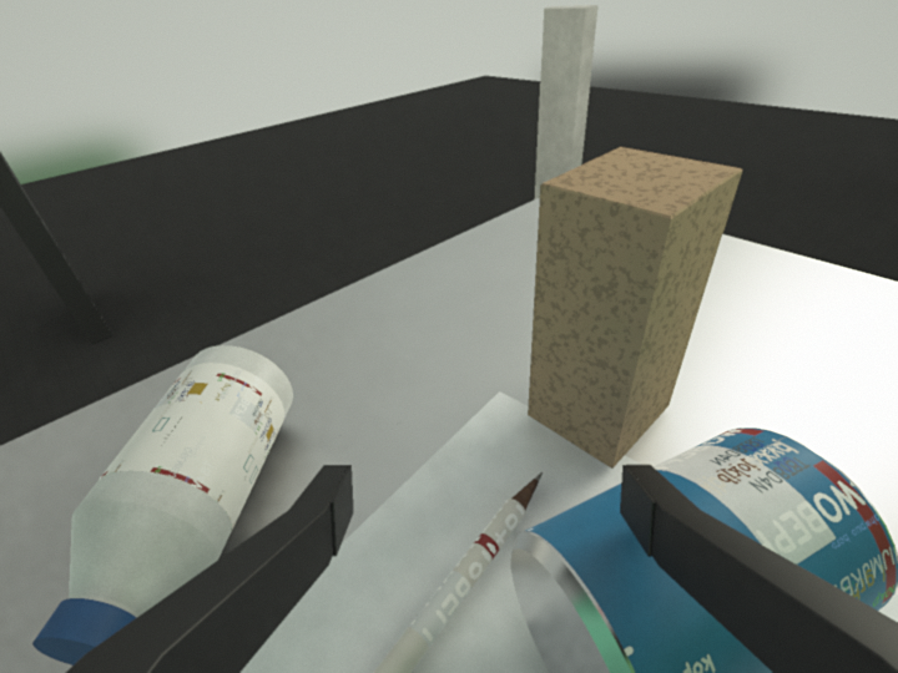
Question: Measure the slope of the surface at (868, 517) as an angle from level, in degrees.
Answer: 35°

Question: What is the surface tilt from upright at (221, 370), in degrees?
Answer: 76°

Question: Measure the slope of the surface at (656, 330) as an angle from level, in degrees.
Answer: 90°

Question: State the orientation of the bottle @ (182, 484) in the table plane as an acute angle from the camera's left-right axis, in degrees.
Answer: 86°

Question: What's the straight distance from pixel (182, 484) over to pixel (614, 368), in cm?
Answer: 20 cm

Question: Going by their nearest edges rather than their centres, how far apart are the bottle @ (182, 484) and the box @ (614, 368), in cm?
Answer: 14 cm

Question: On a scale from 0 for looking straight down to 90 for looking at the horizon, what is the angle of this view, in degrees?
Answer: 53°

